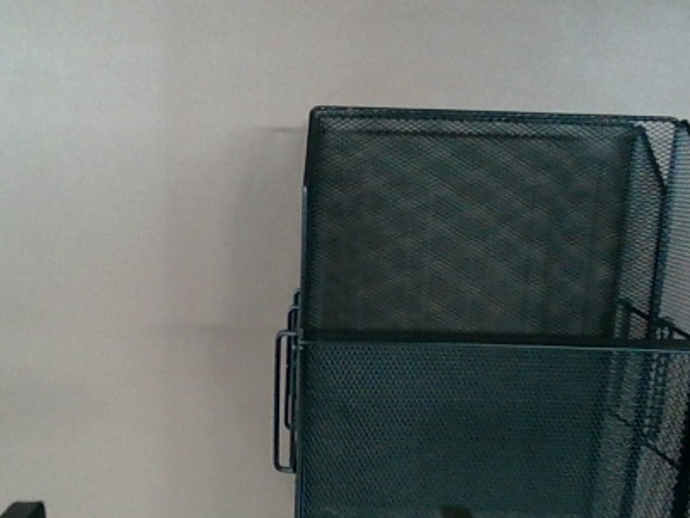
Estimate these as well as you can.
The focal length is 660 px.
What distance is the spot at (505, 496) from the camera at (cm)? Tell me briefly. About 55.2 cm.
Say the depth of the spot at (568, 34). (in cm) Tell me briefly. 50.6 cm from the camera.
Quick one: depth of the spot at (321, 317) (cm)? Answer in a sentence. Its depth is about 52.4 cm.
The spot at (391, 442) — depth (cm)? Tell me briefly. Approximately 54.0 cm.
Work out how far the spot at (225, 126) is from the camera's viewpoint. (in cm) Answer in a sentence. The camera is 50.2 cm from the spot at (225, 126).
